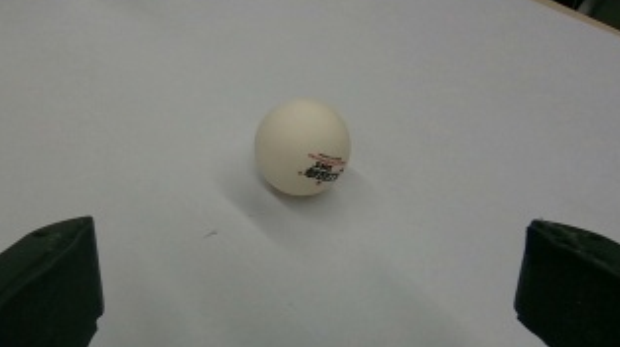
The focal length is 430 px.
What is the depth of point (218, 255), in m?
0.164
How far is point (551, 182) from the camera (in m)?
0.220
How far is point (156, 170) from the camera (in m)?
0.187
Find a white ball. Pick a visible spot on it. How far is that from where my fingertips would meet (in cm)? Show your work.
Where the fingertips would meet: at (305, 231), depth: about 11.2 cm
White ball: at (303, 140), depth: about 16.1 cm
Forward = object depth - fingertip depth = 16.1 - 11.2 = 4.9 cm
Right of the fingertips: about 0.3 cm
Down from the fingertips: about -3.1 cm
Total distance = sqrt(forward^2 + right^2 + down^2) = sqrt(4.9^2 + 0.3^2 + (-3.1)^2) = 5.8 cm
